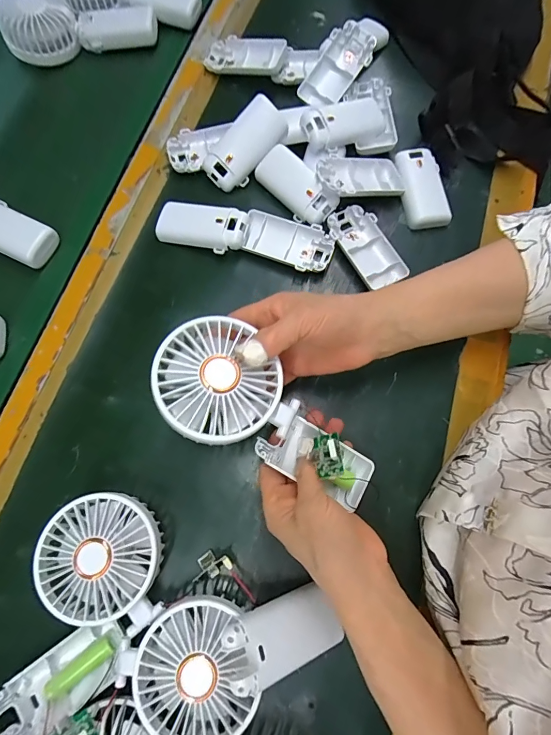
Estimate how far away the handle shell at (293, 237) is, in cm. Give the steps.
Opposite edges: (245, 233), (332, 256)
True size ≈ 9.0 cm
Apparent size = √((332 − 245)² + (256 − 233)²) = 90 px
Focal length ≈ 390 px
Distance from the camera = focal length × true size ÷ apparent size = 390 × 9.0 ÷ 90 = 39.0 cm
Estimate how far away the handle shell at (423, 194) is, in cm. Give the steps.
Opposite edges: (412, 149), (431, 228)
True size ≈ 8.7 cm
Apparent size = √((431 − 412)² + (228 − 149)²) = 81 px
Distance from the camera = focal length × true size ÷ apparent size = 390 × 8.7 ÷ 81 = 41.9 cm
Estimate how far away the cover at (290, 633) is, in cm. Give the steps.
Opposite edges: (230, 686), (338, 619)
True size ≈ 9.0 cm
Apparent size = √((338 − 230)² + (686 − 619)²) = 127 px
Distance from the camera = focal length × true size ÷ apparent size = 390 × 9.0 ÷ 127 = 27.6 cm
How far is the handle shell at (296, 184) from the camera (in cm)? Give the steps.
Opposite edges: (265, 157), (328, 216)
True size ≈ 9.0 cm
Apparent size = √((328 − 265)² + (216 − 157)²) = 86 px
Distance from the camera = focal length × true size ÷ apparent size = 390 × 9.0 ÷ 86 = 40.8 cm
